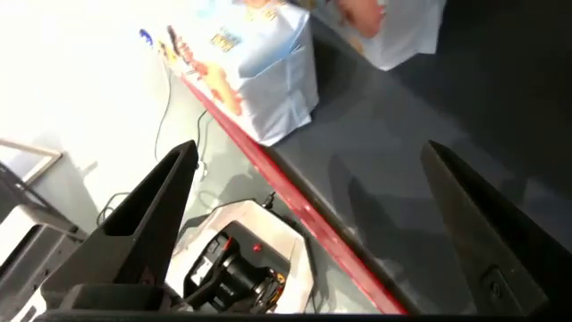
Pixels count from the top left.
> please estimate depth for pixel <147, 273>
About 8.1 centimeters from the camera.
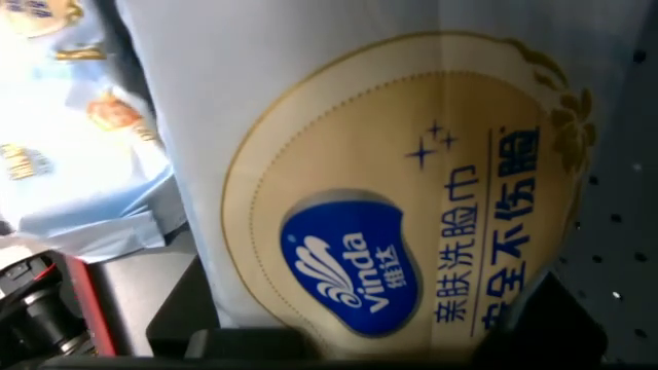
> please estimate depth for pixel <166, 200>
About 18.7 centimeters from the camera.
